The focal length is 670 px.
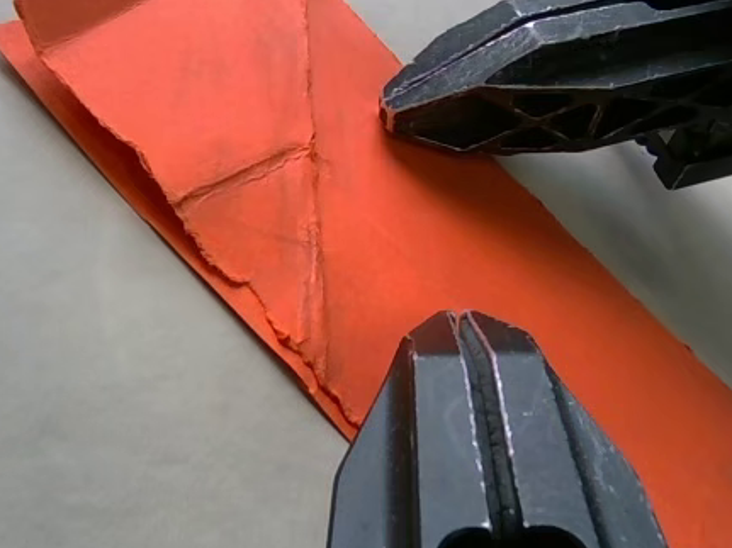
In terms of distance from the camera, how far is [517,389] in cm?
6.9

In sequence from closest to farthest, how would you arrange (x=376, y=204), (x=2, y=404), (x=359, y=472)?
(x=359, y=472) → (x=2, y=404) → (x=376, y=204)

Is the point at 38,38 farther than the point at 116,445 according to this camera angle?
Yes

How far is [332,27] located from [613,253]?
0.078 m

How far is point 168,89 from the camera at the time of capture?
119 mm

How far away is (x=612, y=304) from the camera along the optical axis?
5.27 inches

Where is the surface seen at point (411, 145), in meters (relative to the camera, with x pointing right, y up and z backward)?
(0.009, 0.024, -0.126)

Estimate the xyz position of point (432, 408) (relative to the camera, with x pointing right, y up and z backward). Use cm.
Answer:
(0.7, -1.3, -6.7)

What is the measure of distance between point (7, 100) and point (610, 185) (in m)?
0.126

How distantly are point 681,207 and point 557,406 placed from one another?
11.7cm

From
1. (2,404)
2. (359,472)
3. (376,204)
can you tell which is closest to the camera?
(359,472)

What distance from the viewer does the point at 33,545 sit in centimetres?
8.0

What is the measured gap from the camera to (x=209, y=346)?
0.100 metres

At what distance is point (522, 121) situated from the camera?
4.91 inches

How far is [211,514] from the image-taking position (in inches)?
3.45

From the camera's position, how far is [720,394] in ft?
0.432

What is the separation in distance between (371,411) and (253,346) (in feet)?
0.115

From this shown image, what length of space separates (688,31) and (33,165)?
4.48 inches

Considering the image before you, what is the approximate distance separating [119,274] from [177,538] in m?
0.039

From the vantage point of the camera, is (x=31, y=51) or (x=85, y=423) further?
(x=31, y=51)

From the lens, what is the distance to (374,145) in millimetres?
120

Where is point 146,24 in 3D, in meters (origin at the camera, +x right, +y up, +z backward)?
(-0.039, 0.044, -0.122)

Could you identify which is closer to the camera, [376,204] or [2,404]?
[2,404]
